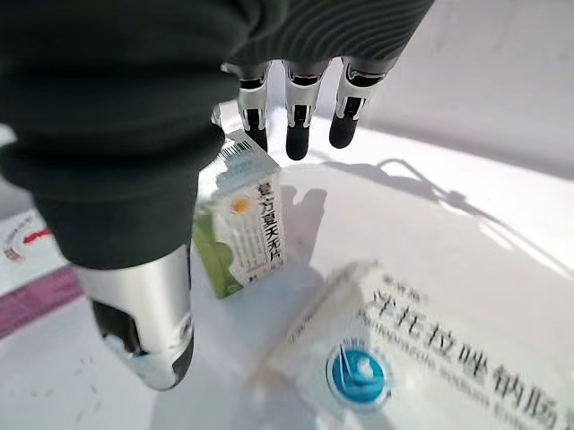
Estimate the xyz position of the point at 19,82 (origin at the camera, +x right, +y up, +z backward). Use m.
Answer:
(-0.038, 0.019, -0.039)

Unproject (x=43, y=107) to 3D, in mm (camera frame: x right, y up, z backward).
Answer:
(-35, 16, -40)

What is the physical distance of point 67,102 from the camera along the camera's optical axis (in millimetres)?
40

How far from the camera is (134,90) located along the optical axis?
0.043 m

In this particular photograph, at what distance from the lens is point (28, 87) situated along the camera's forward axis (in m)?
0.039

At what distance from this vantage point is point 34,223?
6.45 inches

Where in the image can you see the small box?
[240,224]

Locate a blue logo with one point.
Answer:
(359,374)

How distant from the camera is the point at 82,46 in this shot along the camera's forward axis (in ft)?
0.128

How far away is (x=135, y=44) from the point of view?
4.1 cm

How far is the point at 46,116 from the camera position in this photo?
1.59 inches

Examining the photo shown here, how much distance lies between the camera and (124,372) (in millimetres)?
122
